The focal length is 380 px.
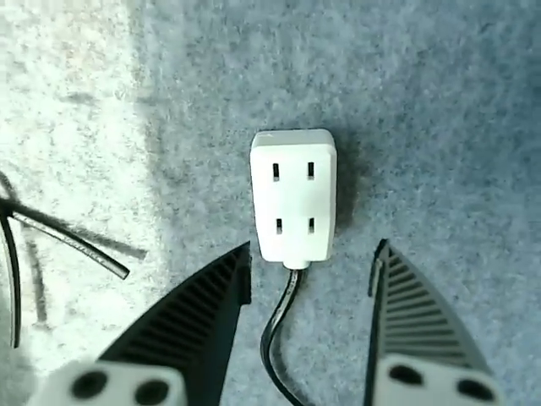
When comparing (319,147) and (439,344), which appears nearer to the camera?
(439,344)

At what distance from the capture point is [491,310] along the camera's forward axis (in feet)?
0.593

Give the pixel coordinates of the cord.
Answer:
[266, 339]

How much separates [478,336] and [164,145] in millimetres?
172

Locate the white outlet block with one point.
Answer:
(293,194)

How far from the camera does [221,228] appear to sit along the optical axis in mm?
163

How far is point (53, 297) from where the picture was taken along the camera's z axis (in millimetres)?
181

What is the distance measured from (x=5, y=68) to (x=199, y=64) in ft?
0.231

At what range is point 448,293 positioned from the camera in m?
0.177

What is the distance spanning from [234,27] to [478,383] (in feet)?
0.395

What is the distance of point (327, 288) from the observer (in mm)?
176

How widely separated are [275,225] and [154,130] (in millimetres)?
58

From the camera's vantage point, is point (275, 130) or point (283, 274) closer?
point (275, 130)

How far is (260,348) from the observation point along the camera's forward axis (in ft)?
0.631

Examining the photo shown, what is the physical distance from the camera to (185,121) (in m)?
0.143

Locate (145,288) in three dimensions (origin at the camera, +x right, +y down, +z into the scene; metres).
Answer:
(-0.057, 0.040, 0.178)

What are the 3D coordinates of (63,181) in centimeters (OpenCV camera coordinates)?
(-8.3, -0.9, 15.5)

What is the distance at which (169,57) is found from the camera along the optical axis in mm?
134

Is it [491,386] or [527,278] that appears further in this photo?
[527,278]
